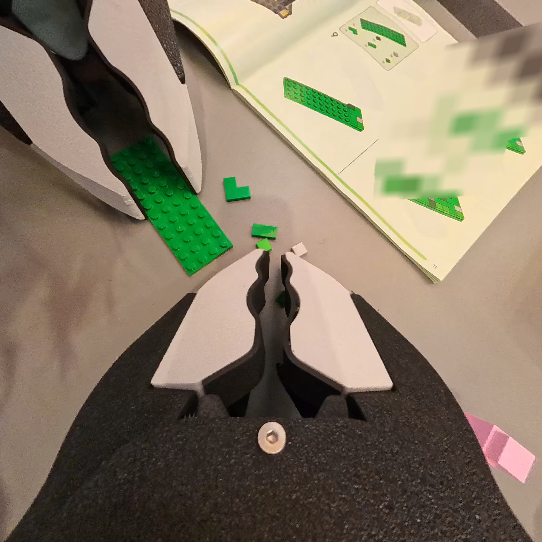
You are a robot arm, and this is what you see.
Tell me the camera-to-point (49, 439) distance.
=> 127 millimeters
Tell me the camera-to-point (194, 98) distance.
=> 176 millimeters
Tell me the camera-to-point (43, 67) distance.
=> 105 millimeters
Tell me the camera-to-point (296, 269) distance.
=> 108 millimeters
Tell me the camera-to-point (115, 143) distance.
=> 165 millimeters
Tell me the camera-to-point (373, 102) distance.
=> 181 millimeters
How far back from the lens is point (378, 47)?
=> 192 millimeters
